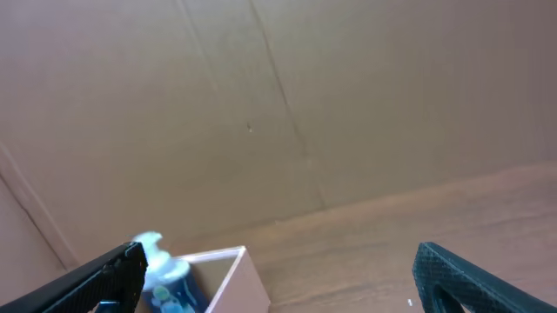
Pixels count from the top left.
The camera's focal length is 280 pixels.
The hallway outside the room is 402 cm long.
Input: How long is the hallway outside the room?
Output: The hallway outside the room is 402 cm long.
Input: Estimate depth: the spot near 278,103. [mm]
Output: The spot near 278,103 has a depth from the camera of 600 mm.
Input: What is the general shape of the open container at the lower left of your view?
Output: Box-like, with straight sides
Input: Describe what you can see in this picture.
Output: Between two dark gripper fingers, a light-coloured open box holding a dark blue item with a pale blue top sits on a brownish surface in front of plain beige-brown panels.
